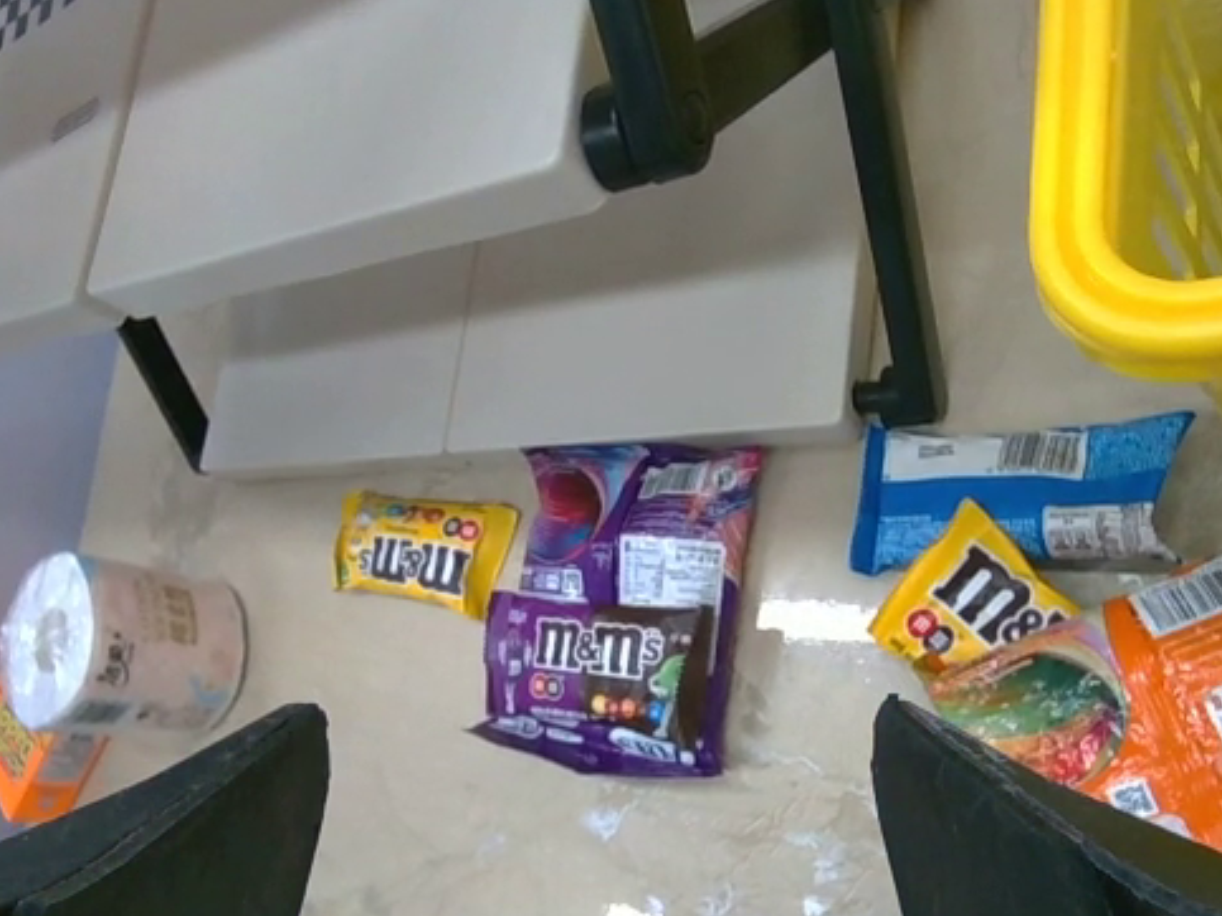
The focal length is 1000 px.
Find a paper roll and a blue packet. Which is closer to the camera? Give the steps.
Paper roll: pixel (110, 643), depth ≈ 58.0 cm
Blue packet: pixel (1076, 492), depth ≈ 35.6 cm
Comparison: 35.6 < 58.0
Closer to the camera: blue packet
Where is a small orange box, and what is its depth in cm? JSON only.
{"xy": [36, 770], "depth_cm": 71.0}
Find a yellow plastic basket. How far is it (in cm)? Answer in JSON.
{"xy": [1182, 261], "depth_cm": 20.1}
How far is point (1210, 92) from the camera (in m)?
0.23
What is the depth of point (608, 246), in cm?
50.4
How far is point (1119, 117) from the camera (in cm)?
16.6
